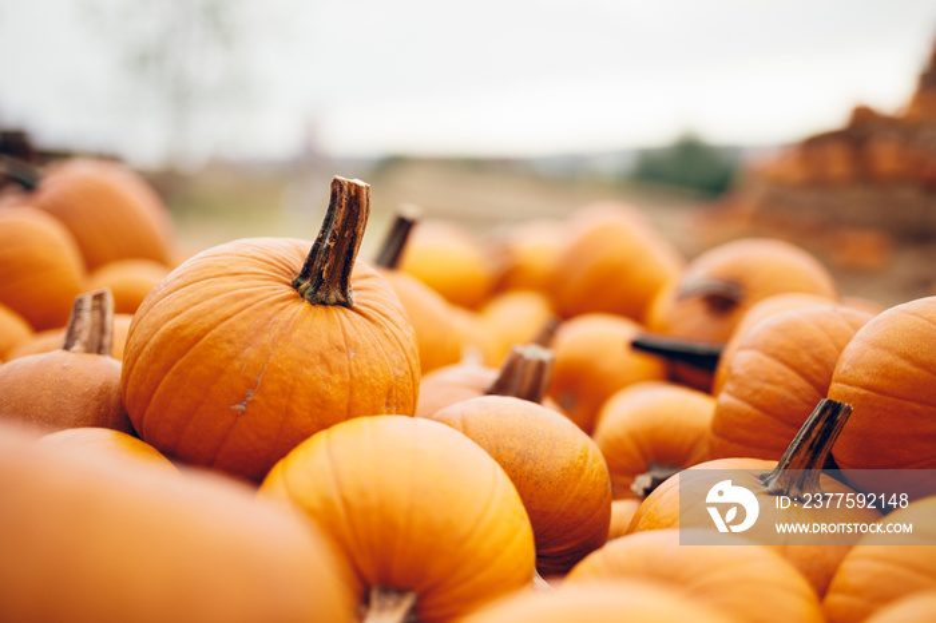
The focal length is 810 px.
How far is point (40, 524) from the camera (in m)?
0.378
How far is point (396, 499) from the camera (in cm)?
48.4
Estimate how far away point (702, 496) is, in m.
0.577
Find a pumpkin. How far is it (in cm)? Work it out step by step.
Pixel: (269, 346)
Edges: (130, 416), (387, 285)
Size in the image = √((387 - 130)² + (416 - 285)²) = 288 px
True size ≈ 20.5 cm
Depth = focal length · true size / size in the image = 810 · 20.5 / 288 = 57.7 cm
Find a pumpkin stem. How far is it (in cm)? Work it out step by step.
Pixel: (336, 246)
Edges: (318, 304), (356, 179)
Size in the image = √((356 - 318)² + (304 - 179)²) = 131 px
True size ≈ 9.7 cm
Depth = focal length · true size / size in the image = 810 · 9.7 / 131 = 60.0 cm
